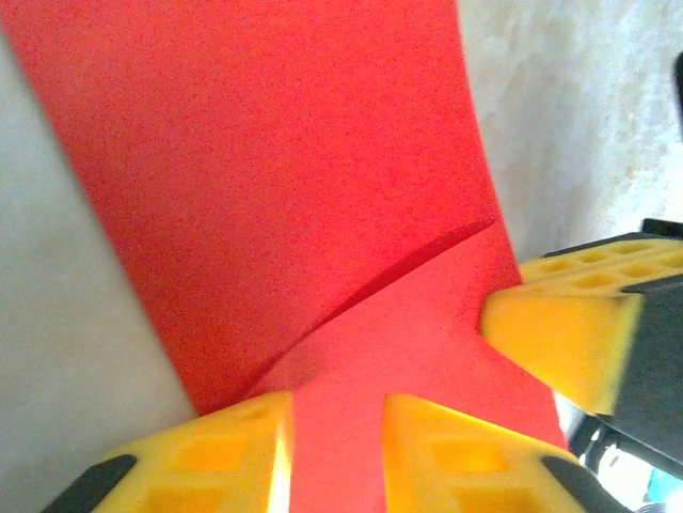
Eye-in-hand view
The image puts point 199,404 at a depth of 8.3 cm.
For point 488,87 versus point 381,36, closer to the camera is point 381,36.
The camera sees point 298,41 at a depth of 8.0 cm.
